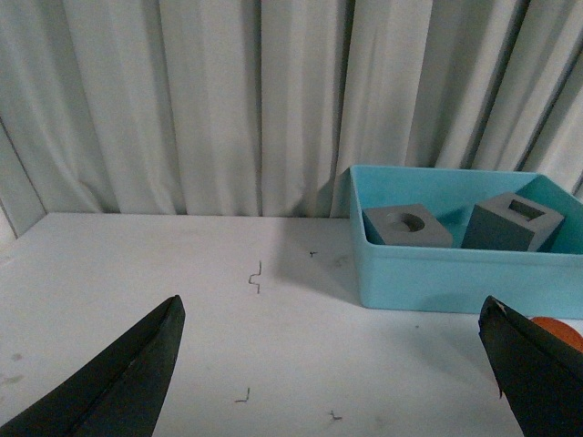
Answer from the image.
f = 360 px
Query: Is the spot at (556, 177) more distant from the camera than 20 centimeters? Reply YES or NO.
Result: YES
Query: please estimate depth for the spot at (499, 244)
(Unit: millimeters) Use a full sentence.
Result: Relative to the camera, the spot at (499, 244) sits at a depth of 514 millimeters.
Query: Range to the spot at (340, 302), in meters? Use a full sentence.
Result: The spot at (340, 302) sits 0.478 meters from the camera.
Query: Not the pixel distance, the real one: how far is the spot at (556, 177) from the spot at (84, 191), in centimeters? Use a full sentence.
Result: The distance separating the spot at (556, 177) and the spot at (84, 191) is roughly 80.0 centimeters.
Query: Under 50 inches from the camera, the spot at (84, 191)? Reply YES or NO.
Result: YES
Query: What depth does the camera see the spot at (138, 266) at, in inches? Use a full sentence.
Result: In camera coordinates, the spot at (138, 266) has a depth of 20.9 inches.
